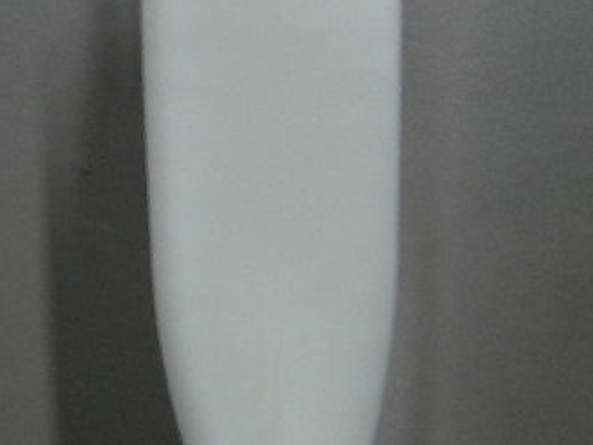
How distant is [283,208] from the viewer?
0.385 ft

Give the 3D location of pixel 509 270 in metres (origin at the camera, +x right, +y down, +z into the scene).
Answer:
(0.062, 0.014, 0.254)

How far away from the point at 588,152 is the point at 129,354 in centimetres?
14.7

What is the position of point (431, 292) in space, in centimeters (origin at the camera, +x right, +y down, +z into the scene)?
(3.9, 2.0, 25.2)

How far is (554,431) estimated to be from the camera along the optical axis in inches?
10.22

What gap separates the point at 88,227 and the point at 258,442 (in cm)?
13.7

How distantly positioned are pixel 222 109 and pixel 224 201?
0.043 feet

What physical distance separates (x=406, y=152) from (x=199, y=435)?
5.72 inches

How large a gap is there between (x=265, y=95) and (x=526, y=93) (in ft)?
0.50

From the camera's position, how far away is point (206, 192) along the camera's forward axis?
0.385 ft

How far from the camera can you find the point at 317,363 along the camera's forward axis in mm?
119

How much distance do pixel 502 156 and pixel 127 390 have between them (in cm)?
13.0

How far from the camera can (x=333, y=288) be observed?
119 millimetres

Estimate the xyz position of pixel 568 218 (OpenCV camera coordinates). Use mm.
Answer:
(79, -2, 254)

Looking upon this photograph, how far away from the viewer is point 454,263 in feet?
0.83

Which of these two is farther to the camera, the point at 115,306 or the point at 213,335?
the point at 115,306

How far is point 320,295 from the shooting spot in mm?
119

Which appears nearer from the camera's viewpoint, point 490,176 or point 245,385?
point 245,385

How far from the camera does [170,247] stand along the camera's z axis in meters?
0.12

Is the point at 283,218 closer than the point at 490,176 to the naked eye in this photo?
Yes

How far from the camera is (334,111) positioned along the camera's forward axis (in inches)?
4.68
